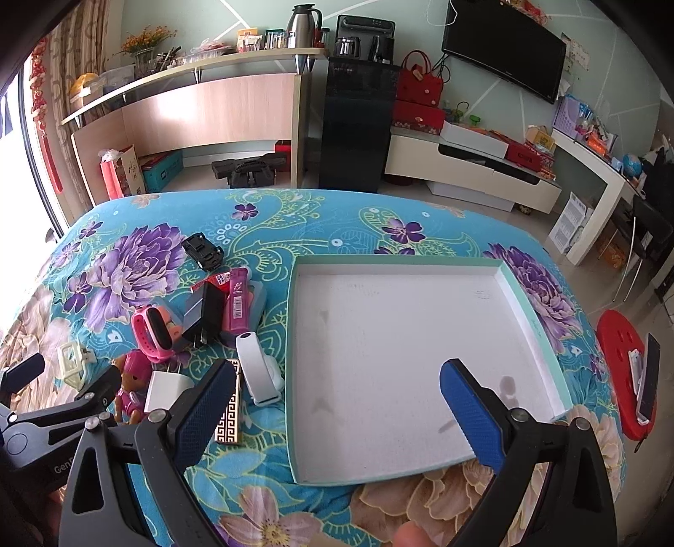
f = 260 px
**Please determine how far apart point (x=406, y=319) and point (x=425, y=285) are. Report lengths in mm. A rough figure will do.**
61 mm

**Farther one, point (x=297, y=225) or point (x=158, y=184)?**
point (x=158, y=184)

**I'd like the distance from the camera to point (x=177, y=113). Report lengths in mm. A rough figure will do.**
1015 mm

